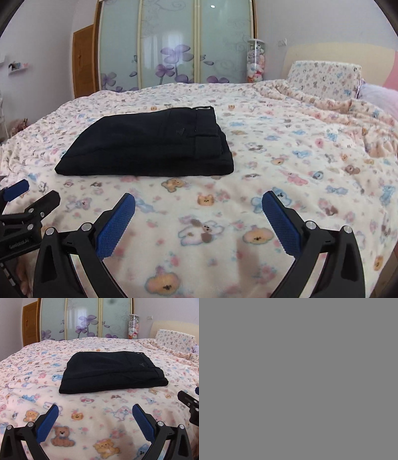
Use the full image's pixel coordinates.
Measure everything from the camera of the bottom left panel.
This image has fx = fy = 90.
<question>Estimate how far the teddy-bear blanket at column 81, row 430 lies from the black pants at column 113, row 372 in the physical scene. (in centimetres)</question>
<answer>15.9 cm</answer>
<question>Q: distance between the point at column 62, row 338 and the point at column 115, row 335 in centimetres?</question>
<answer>135.9 cm</answer>
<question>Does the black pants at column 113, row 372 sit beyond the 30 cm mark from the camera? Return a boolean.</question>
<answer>False</answer>
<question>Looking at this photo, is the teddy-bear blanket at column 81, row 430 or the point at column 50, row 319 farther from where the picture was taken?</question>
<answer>The point at column 50, row 319</answer>
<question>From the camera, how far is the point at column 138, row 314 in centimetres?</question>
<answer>163.3 cm</answer>
